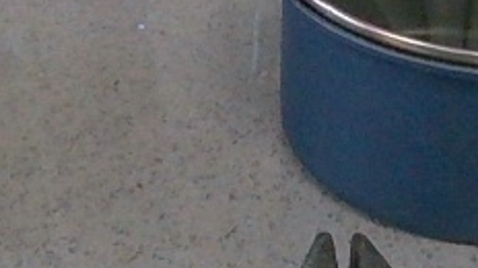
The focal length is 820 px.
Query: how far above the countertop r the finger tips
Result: 0.152 meters
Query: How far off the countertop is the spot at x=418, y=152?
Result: 0.044 meters
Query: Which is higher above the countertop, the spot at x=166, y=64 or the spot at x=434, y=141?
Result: the spot at x=434, y=141
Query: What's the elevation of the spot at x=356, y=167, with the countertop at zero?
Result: 0.025 meters
